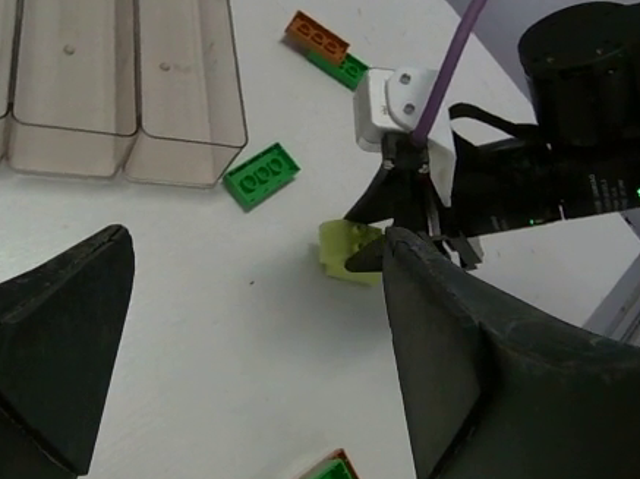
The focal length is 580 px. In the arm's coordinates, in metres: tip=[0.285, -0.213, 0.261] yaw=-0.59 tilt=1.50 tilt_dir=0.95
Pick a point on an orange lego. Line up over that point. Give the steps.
Orange lego: at (305, 31)
Spot straight below the gripper: (81, 420)
Gap right in the image ≈ 0.138 m
Gap up in the image ≈ 0.367 m
Image right, in the arm's axes = (cos(yaw), sin(yaw)) = (cos(-0.59), sin(-0.59)) = (0.831, -0.556)
Image up, in the arm's axes = (-sin(yaw), cos(yaw)) = (0.556, 0.831)
Move = gap right × image right + gap up × image up = 0.138 × (0.831, -0.556) + 0.367 × (0.556, 0.831) = (0.319, 0.228) m
Goal = tip + move = (0.285, -0.213) + (0.319, 0.228) = (0.604, 0.015) m
Distance to move = √(0.319² + 0.228²) = 0.392 m
Lined up before moving (within 0.02 m)? 0.392 ≥ 0.02, so no
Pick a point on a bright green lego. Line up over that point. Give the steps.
Bright green lego: at (273, 169)
Spot straight below the gripper: (81, 420)
Gap right in the image ≈ 0.113 m
Gap up in the image ≈ 0.205 m
Image right, in the arm's axes = (cos(yaw), sin(yaw)) = (cos(-0.59), sin(-0.59)) = (0.831, -0.556)
Image up, in the arm's axes = (-sin(yaw), cos(yaw)) = (0.556, 0.831)
Move = gap right × image right + gap up × image up = 0.113 × (0.831, -0.556) + 0.205 × (0.556, 0.831) = (0.208, 0.108) m
Goal = tip + move = (0.285, -0.213) + (0.208, 0.108) = (0.493, -0.105) m
Distance to move = √(0.208² + 0.108²) = 0.234 m
Lined up before moving (within 0.02 m)? 0.234 ≥ 0.02, so no
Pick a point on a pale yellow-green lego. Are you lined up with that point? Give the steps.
Pale yellow-green lego: at (343, 236)
Spot straight below the gripper: (81, 420)
Gap right in the image ≈ 0.162 m
Gap up in the image ≈ 0.141 m
Image right, in the arm's axes = (cos(yaw), sin(yaw)) = (cos(-0.59), sin(-0.59)) = (0.831, -0.556)
Image up, in the arm's axes = (-sin(yaw), cos(yaw)) = (0.556, 0.831)
Move = gap right × image right + gap up × image up = 0.162 × (0.831, -0.556) + 0.141 × (0.556, 0.831) = (0.213, 0.027) m
Goal = tip + move = (0.285, -0.213) + (0.213, 0.027) = (0.498, -0.186) m
Distance to move = √(0.213² + 0.027²) = 0.215 m
Lined up (within 0.02 m)? 0.215 ≥ 0.02, so no
